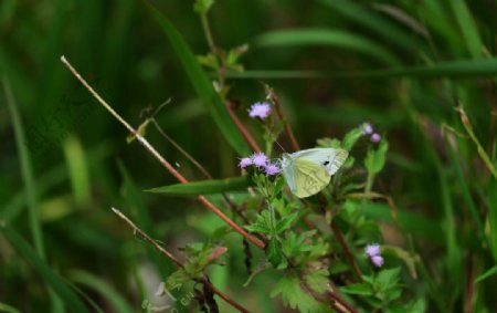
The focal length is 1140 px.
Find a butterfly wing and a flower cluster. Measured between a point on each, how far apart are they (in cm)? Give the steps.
Butterfly wing: pixel (312, 169), depth ~ 46.9 cm
Flower cluster: pixel (261, 164), depth ~ 45.2 cm
Difference across the image ~ 2.1 cm
Depth difference = 46.9 - 45.2 = 1.7 cm
Straight-line distance = sqrt(difference across the image**2 + depth difference**2) = sqrt(2.1**2 + 1.7**2) = 2.7 cm
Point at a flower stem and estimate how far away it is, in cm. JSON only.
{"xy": [282, 117], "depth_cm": 51.1}
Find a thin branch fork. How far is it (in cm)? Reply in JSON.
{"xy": [162, 159], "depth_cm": 48.7}
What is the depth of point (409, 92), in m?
0.76
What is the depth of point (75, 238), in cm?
84.9
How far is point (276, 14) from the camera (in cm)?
106.7
